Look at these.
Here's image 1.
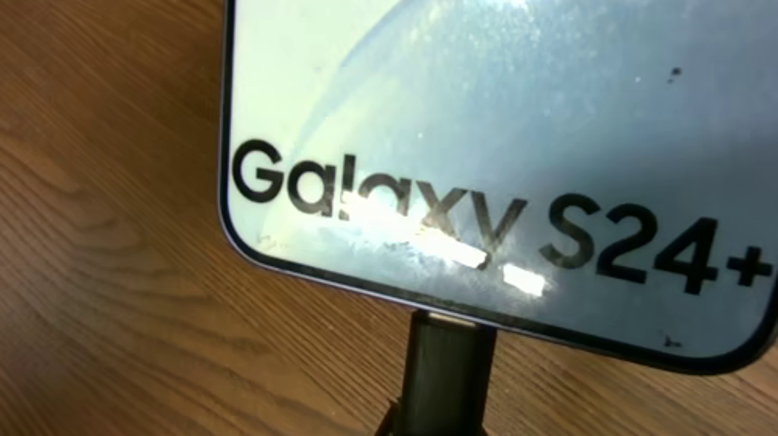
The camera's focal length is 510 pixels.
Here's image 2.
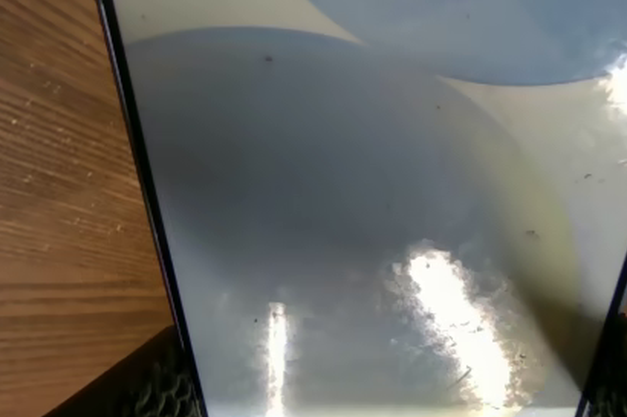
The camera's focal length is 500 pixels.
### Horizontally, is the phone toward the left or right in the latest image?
right

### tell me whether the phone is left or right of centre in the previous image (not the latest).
right

